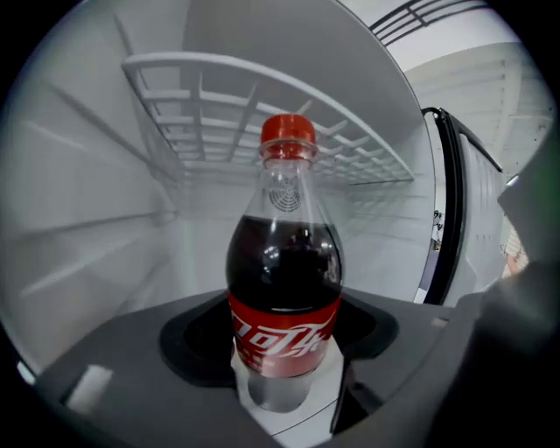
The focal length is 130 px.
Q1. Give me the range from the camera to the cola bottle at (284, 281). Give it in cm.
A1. About 7.3 cm.

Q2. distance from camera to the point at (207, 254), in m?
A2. About 0.191 m.

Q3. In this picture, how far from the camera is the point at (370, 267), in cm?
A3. About 25.9 cm.

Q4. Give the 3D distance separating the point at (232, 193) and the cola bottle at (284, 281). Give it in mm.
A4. About 167 mm.

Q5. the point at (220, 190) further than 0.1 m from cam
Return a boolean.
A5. True

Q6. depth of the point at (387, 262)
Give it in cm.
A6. About 22.5 cm.

